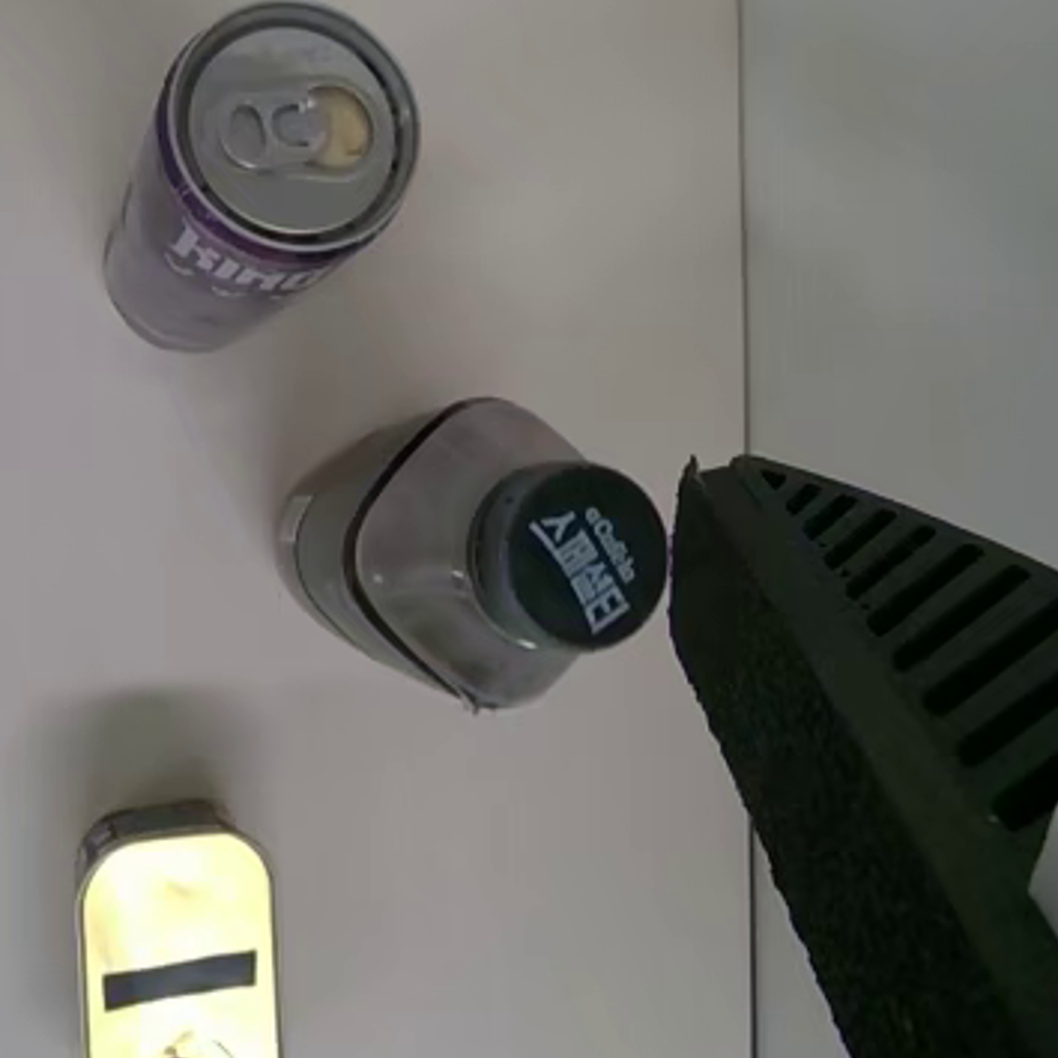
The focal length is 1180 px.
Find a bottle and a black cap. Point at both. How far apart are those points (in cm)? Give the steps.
Bottle: pixel (470, 554), depth ~ 25.3 cm
Black cap: pixel (572, 542), depth ~ 24.3 cm
Difference across the image ~ 2.0 cm
Depth difference = 25.3 - 24.3 = 1.0 cm
Total distance = sqrt(difference across the image**2 + depth difference**2) = sqrt(2.0**2 + 1.0**2) = 2.2 cm
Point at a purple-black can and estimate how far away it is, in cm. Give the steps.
Location: (279, 150)
Opposite edges: (148, 144), (382, 226)
Size in pixels = sqrt((382 - 148)**2 + (226 - 144)**2) = 248 px
Physical size ~ 5.2 cm
Depth = focal length * physical size / size in pixels = 1180 * 5.2 / 248 = 24.7 cm
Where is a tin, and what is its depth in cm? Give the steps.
Location: (171, 886)
Opposite edges: (83, 977), (274, 967)
Size in pixels = sqrt((274 - 83)**2 + (977 - 967)**2) = 191 px
Physical size ~ 5.3 cm
Depth = focal length * physical size / size in pixels = 1180 * 5.3 / 191 = 32.7 cm
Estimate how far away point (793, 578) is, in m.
0.093
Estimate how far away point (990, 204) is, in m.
0.344
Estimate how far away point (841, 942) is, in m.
0.079
